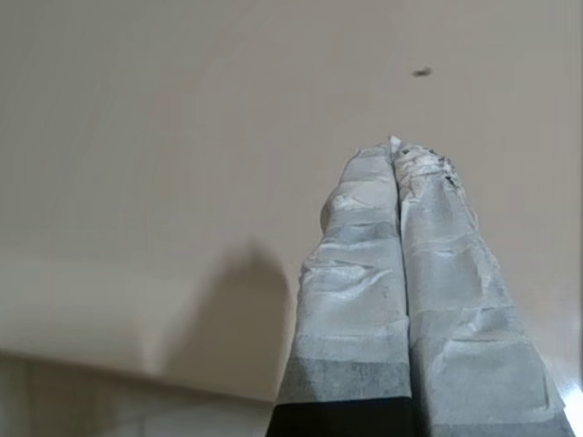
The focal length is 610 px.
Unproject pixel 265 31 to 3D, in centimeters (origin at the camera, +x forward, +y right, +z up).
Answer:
(24.7, -1.1, 7.7)

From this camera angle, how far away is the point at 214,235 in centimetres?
22.4

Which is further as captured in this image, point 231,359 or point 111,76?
point 111,76

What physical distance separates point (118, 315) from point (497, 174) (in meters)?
0.145

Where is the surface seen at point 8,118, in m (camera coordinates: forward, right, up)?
(0.245, -0.110, 0.040)

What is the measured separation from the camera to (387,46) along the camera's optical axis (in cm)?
24.0

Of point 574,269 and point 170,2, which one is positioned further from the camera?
point 170,2

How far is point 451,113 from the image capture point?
229mm

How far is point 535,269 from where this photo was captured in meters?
0.208

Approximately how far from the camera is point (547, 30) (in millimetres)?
235

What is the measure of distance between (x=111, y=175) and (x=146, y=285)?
0.045 m

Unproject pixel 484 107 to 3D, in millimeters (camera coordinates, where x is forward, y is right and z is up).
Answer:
(228, 75, 43)

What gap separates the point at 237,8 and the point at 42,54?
0.267 feet

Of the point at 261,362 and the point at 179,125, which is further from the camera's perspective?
the point at 179,125

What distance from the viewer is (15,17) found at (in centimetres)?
25.9

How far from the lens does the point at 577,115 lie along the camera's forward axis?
0.222 m

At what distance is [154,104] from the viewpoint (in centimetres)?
24.2

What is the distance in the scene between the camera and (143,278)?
8.71 inches

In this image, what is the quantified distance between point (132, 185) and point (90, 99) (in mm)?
42

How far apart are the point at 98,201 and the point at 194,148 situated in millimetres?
40

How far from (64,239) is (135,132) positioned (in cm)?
4.8
